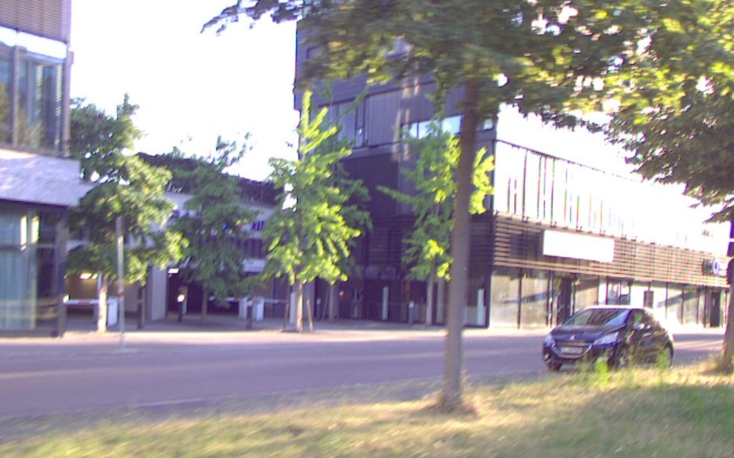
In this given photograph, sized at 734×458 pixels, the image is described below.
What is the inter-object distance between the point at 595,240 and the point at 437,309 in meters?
9.04

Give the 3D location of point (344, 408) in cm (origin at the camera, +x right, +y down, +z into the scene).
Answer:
(-26, 198, 894)

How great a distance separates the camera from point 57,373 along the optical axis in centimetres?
1246

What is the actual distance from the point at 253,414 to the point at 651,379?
8.13m

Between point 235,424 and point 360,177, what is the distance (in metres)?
29.9

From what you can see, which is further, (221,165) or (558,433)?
(221,165)

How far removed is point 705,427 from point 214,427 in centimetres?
537

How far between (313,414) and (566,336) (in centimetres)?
1058

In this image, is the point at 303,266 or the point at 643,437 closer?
the point at 643,437

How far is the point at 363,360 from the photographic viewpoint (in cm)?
1762

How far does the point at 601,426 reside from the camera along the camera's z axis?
8256 mm

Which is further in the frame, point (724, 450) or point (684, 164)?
point (684, 164)

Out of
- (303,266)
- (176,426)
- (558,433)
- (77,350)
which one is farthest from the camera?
(303,266)

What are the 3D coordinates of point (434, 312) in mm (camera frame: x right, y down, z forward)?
(2738, 3394, 33742)

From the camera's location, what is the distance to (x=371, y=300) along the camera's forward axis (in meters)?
42.5

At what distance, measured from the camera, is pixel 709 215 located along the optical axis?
25.3 metres

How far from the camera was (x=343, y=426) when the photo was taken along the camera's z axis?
304 inches

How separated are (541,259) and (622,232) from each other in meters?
8.44

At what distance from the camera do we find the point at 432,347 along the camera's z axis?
2232 centimetres

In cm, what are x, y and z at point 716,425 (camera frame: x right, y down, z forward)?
(377, 209, 913)

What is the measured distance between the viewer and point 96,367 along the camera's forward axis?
13552 millimetres

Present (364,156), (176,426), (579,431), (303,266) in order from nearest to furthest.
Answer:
1. (176,426)
2. (579,431)
3. (303,266)
4. (364,156)

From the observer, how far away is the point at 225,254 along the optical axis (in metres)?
30.8
